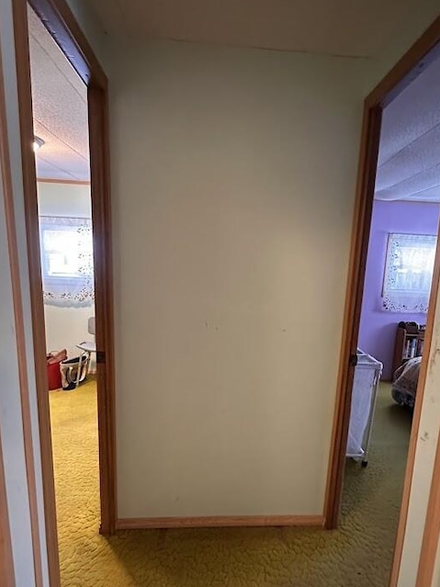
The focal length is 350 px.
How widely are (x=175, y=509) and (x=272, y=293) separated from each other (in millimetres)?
1298

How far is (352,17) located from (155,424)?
1.96 metres

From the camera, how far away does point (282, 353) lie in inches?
69.8

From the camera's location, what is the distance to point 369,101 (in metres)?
1.62

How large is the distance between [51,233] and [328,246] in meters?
3.55

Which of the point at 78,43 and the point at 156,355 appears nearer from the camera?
the point at 78,43

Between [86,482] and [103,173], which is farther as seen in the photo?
[86,482]

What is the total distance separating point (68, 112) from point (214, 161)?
1227mm

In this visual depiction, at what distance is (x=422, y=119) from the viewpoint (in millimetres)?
2139

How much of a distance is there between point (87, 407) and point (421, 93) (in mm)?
3488

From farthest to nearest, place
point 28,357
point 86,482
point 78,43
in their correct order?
point 86,482, point 78,43, point 28,357

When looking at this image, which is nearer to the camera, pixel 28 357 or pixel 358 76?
pixel 28 357

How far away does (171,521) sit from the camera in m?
1.81

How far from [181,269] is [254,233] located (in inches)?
15.7

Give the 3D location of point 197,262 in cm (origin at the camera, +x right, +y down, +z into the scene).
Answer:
(-11, -14, 173)

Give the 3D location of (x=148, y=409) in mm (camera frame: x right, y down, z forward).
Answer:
(-368, 608, 1775)

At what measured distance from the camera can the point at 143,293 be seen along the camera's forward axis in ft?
5.69

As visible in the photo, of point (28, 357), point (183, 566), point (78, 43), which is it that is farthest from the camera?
point (183, 566)

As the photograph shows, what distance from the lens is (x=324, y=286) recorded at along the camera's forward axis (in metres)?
1.75

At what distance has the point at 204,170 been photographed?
1.70m

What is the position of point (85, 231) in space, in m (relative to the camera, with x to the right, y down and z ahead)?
(-1.54, -0.69, 4.25)

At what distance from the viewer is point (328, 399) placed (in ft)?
5.86

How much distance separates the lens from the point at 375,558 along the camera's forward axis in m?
1.58
